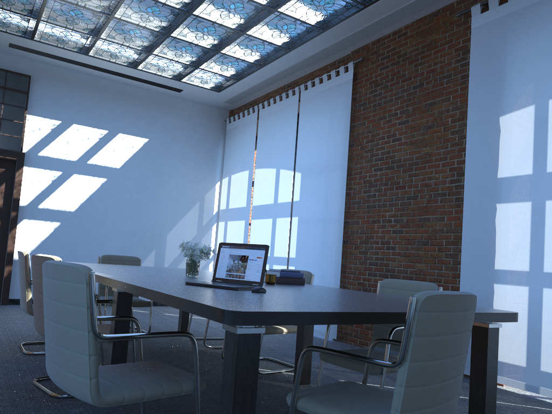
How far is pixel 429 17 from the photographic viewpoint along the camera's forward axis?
5578 mm

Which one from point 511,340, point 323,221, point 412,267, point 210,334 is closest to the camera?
point 511,340

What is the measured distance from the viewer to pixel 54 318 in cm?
209

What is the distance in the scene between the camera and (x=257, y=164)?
27.7ft

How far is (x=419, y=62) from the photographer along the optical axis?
5.63 metres

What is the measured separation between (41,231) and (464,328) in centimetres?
749

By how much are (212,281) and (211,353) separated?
2.05 metres

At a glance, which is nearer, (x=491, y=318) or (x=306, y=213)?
(x=491, y=318)

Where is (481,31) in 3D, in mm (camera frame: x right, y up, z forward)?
(2096, 1988, 4881)

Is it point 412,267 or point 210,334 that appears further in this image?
point 210,334

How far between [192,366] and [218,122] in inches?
251

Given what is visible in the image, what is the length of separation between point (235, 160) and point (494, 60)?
17.5ft

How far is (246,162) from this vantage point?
8819mm

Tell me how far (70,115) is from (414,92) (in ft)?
18.8

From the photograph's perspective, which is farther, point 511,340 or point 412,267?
point 412,267

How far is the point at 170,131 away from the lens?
911cm

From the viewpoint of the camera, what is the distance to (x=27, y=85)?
775 centimetres

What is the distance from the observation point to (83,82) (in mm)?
8279

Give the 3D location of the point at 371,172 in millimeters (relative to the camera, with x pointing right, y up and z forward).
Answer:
(1226, 683, 6122)

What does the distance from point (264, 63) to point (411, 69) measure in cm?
253

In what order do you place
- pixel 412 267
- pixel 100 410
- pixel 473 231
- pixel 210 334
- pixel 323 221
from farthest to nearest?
1. pixel 323 221
2. pixel 210 334
3. pixel 412 267
4. pixel 473 231
5. pixel 100 410

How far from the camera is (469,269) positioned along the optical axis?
471 cm

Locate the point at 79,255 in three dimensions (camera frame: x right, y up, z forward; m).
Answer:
(-3.36, -0.51, 8.17)
